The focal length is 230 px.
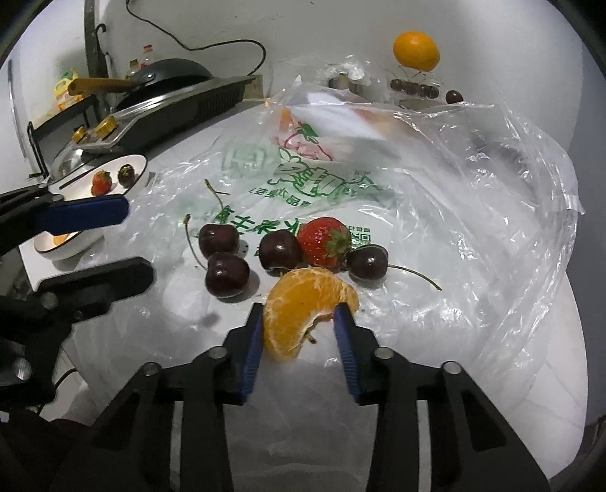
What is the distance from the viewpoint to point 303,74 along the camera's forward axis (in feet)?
1.66

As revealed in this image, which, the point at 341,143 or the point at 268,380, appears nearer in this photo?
the point at 268,380

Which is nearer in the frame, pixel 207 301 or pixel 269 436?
pixel 269 436

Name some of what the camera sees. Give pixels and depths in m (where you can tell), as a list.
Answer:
- strawberry [324, 242]: 0.136 m
- orange segment [303, 306]: 0.117 m
- clear plastic bag [436, 197]

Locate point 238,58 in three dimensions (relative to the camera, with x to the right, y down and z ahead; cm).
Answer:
(-18.3, -56.3, 50.5)

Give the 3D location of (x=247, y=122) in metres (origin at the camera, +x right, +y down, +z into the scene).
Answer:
(-0.101, -0.241, 0.394)

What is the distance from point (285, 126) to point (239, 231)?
0.338 feet

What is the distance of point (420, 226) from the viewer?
0.539 ft

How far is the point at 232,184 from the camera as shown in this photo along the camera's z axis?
0.727 feet

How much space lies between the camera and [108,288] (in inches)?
2.62

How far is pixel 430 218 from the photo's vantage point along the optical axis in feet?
0.51

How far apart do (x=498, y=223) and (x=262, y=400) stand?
0.573 feet

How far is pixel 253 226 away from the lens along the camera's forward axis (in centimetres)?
18.5

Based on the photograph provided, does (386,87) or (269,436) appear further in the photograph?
(386,87)

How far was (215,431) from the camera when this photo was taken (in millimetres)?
44

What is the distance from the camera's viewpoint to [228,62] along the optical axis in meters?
0.52

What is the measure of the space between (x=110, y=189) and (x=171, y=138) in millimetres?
192

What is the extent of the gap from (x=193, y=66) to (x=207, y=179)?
47.8cm
